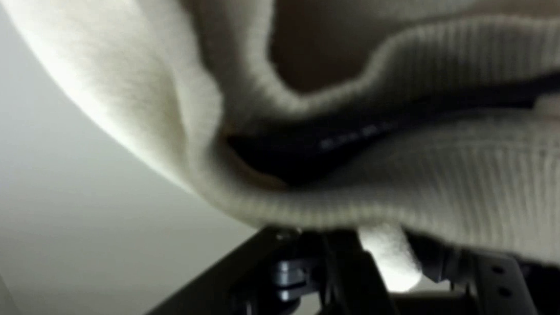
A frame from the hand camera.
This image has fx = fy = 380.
pixel column 131, row 289 distance from viewpoint - 938 millimeters
pixel column 23, row 216 range from camera - 924 millimeters
pixel column 488, row 269 depth (from camera) - 95 millimeters
distance from camera to pixel column 83, row 190 - 855 millimeters
